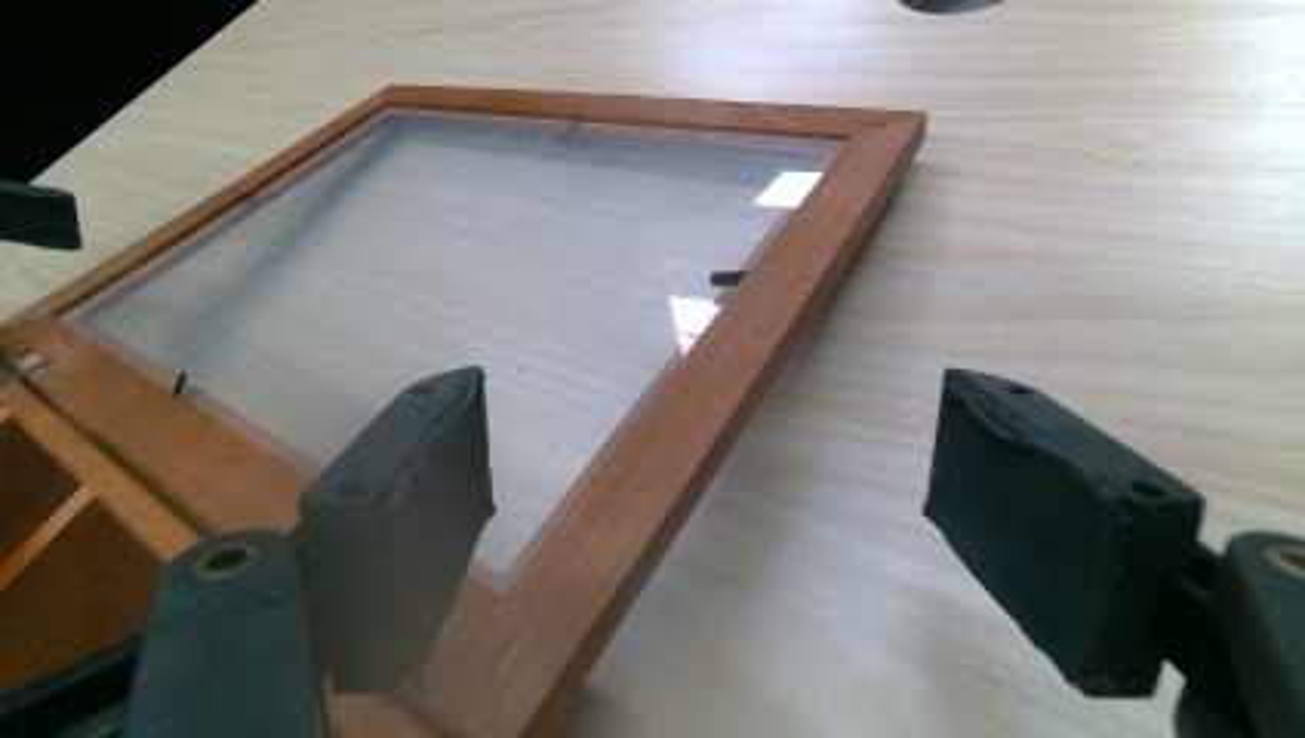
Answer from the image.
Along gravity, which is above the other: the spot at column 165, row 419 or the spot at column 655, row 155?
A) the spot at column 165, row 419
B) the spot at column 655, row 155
A
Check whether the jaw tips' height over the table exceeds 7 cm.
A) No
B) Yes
A
